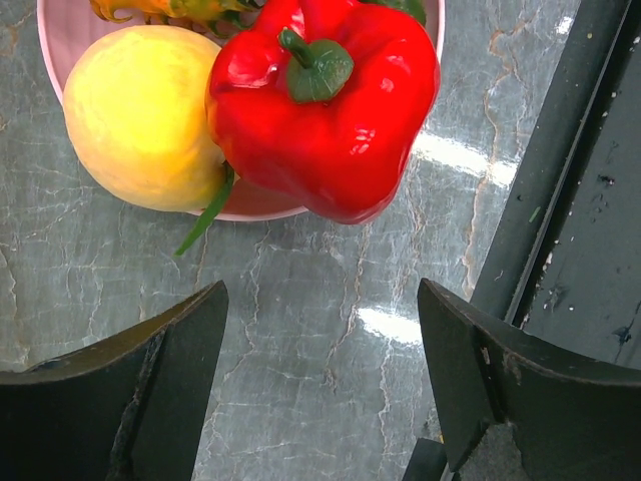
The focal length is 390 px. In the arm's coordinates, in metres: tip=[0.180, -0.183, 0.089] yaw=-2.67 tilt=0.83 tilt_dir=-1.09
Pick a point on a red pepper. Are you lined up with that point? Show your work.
Red pepper: at (322, 92)
Spot straight below the gripper: (326, 266)
Offset right in the image ≈ 0.001 m
Offset up in the image ≈ 0.063 m
Image right, in the arm's axes = (cos(yaw), sin(yaw)) = (cos(-2.67), sin(-2.67)) = (-0.891, -0.454)
Image up, in the arm's axes = (-sin(yaw), cos(yaw)) = (0.454, -0.891)
Move = offset right × image right + offset up × image up = 0.001 × (-0.891, -0.454) + 0.063 × (0.454, -0.891) = (0.028, -0.057) m
New position = tip + move = (0.180, -0.183) + (0.028, -0.057) = (0.208, -0.240) m
Length of the move = √(0.028² + (-0.057)²) = 0.064 m
Lined up (within 0.02 m)? 0.064 ≥ 0.02, so no
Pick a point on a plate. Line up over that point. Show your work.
Plate: at (70, 25)
Spot straight below the gripper: (326, 266)
Offset right in the image ≈ -0.132 m
Offset up in the image ≈ 0.129 m
Image right, in the arm's axes = (cos(yaw), sin(yaw)) = (cos(-2.67), sin(-2.67)) = (-0.891, -0.454)
Image up, in the arm's axes = (-sin(yaw), cos(yaw)) = (0.454, -0.891)
Move = offset right × image right + offset up × image up = -0.132 × (-0.891, -0.454) + 0.129 × (0.454, -0.891) = (0.176, -0.055) m
New position = tip + move = (0.180, -0.183) + (0.176, -0.055) = (0.356, -0.238) m
Length of the move = √(0.176² + (-0.055)²) = 0.184 m
Lined up to begin with (within 0.02 m)? 0.184 ≥ 0.02, so no
